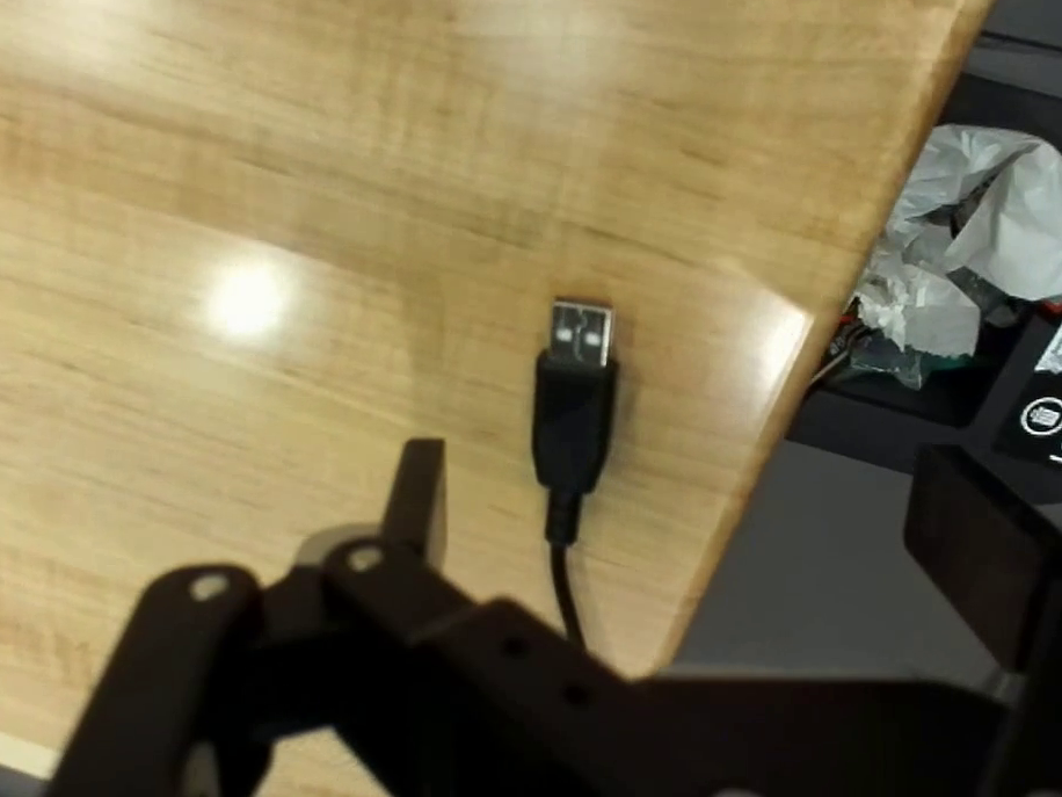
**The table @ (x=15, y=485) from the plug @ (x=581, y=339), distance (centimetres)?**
15.8 centimetres

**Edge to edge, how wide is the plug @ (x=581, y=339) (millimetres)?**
16 millimetres

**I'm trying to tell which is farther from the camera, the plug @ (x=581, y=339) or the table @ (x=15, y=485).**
the table

